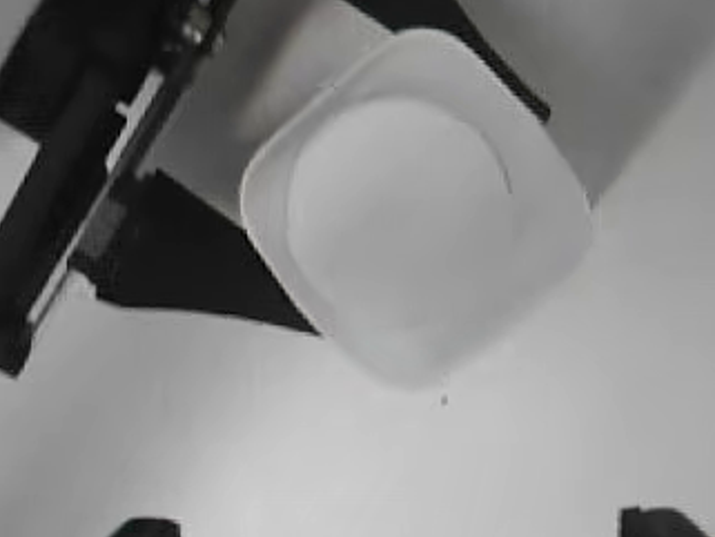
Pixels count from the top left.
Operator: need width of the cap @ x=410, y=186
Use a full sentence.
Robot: Width-wise, the cap @ x=410, y=186 comes in at 2.2 inches.
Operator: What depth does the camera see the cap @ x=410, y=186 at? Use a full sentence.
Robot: Seen from the camera, the cap @ x=410, y=186 lies at a depth of 6.9 inches.
